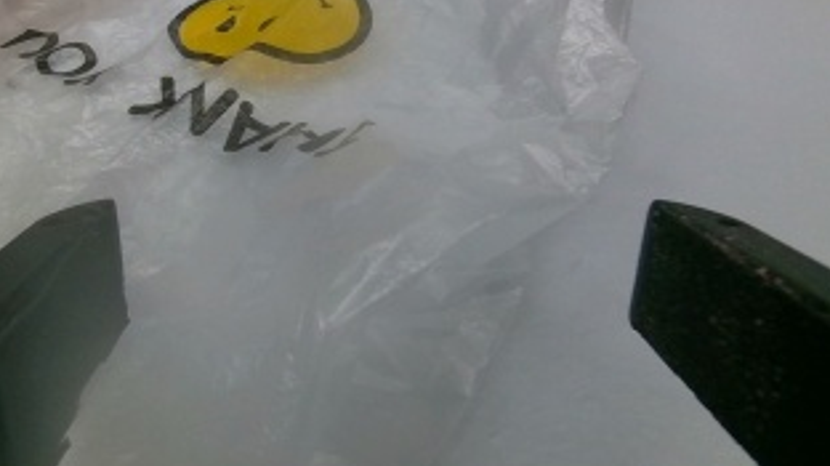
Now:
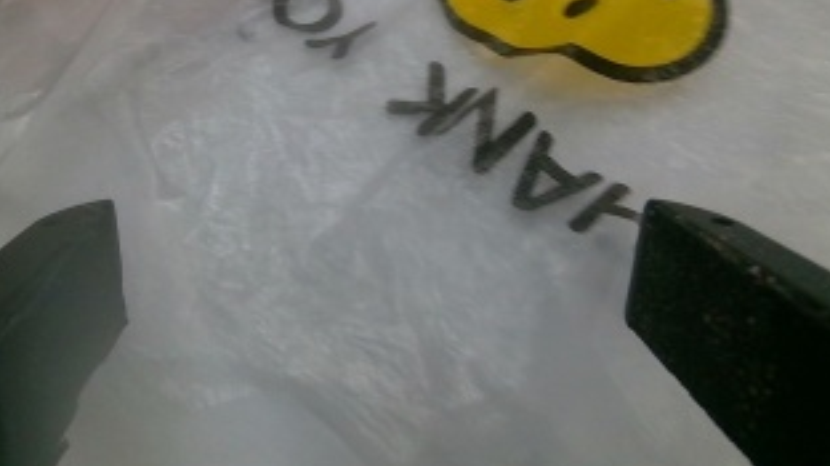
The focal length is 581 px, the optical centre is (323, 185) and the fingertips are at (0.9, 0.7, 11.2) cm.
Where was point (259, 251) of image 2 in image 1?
[17, 216]
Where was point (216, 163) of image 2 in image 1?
out of view
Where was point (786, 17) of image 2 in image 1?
[406, 11]
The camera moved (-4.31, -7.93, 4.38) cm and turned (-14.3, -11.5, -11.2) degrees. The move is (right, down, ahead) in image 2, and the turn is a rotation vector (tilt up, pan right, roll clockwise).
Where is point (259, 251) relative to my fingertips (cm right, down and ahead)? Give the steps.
Match in image 1: (17, 216)
Lens distortion: small
Corrected for the turn = (17, 216) rotated by (14.3, 11.5, 11.2) degrees = (160, 27)
Disparity in y = 27 - 251 = -224 px
Pixels from centre = 27 - 185 = -158 px
Depth = (focal length * move down - pixels from centre * move ahead) / disparity = (581 * (-7.93) - (-158) * 4.38) / (-224) = (-4607.33 - (-692.04)) / (-224) = -3915.29 / (-224) = 17.5 cm
Right of the camera = (x - centre x) * depth / focal length = (259 - 323) * 17.5 / 581 = -1.9 cm
Down from the camera = (y - centre y) * depth / focal length = (251 - 185) * 17.5 / 581 = 2.0 cm
Offset = (right, down, depth) - fingertips = (-1.9, 2.0, 17.5) - (0.9, 0.7, 11.2) = (-2.8, 1.3, 6.3) cm
Between the fingers? no
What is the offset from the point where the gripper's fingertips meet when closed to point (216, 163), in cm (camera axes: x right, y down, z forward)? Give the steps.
Match in image 1: out of view, so can't triangulate
Estimated depth: about 19.4 cm
Right of the camera = (x - centre x) * depth / focal length = (216 - 323) * 19.4 / 581 = -3.6 cm
Down from the camera = (y - centre y) * depth / focal length = (163 - 185) * 19.4 / 581 = -0.7 cm
Offset = (right, down, depth) - fingertips = (-3.6, -0.7, 19.4) - (0.9, 0.7, 11.2) = (-4.5, -1.4, 8.2) cm
Between the fingers? no
